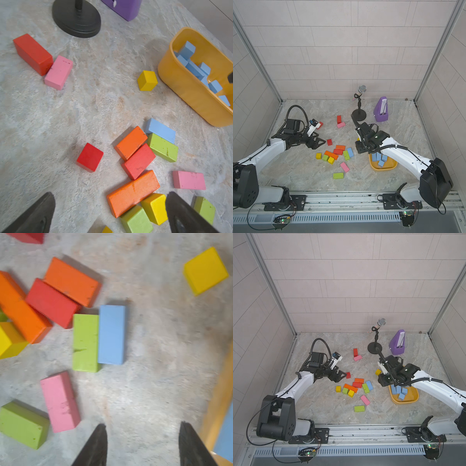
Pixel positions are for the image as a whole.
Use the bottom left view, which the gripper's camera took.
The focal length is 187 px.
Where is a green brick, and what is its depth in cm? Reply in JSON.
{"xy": [85, 342], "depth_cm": 20.9}
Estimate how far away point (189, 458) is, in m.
0.076
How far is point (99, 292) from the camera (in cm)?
22.0
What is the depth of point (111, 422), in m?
0.222
